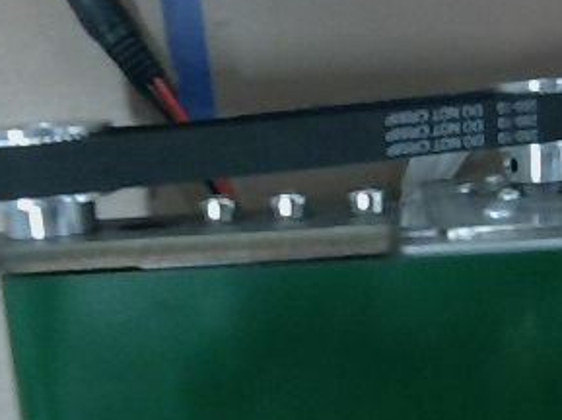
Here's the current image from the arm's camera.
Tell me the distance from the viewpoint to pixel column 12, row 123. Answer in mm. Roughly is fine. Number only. 236
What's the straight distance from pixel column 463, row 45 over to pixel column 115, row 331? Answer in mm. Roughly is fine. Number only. 109
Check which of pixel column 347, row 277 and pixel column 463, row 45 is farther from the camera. pixel column 463, row 45
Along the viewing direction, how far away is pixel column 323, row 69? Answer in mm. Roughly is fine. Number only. 225
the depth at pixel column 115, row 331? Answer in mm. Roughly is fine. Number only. 174
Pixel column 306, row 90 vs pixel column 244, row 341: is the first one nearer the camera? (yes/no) no
